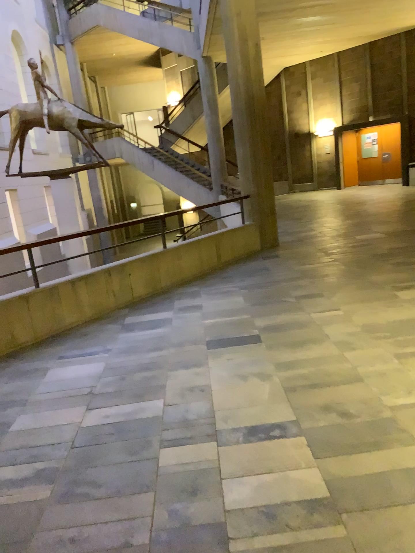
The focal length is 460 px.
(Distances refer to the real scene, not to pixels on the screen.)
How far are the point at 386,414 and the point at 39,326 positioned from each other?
10.6ft

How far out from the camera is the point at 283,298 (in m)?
4.72

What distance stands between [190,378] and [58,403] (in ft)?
2.90

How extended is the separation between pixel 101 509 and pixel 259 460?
2.47ft

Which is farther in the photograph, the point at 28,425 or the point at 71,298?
the point at 71,298

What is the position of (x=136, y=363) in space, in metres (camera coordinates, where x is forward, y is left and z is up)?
(3.54, 0.54, -0.71)

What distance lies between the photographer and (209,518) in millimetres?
1885

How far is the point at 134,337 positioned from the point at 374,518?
2.72m

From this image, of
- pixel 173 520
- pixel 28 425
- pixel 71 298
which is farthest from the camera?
pixel 71 298

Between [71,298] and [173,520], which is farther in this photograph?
[71,298]

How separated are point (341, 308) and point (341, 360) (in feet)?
3.61

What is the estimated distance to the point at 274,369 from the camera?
3139mm

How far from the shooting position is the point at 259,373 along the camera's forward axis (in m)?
3.10

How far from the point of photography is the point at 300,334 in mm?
3695

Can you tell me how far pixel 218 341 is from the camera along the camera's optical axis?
3.78 m

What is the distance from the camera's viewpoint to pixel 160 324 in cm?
441

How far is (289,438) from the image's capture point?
2348mm

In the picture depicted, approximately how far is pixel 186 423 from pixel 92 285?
2.61m

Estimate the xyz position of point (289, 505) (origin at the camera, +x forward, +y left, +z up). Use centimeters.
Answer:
(189, -34, -97)

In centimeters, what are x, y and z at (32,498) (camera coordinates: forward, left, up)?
(213, 81, -106)

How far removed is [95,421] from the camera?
9.05 ft

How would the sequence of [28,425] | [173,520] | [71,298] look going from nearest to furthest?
1. [173,520]
2. [28,425]
3. [71,298]
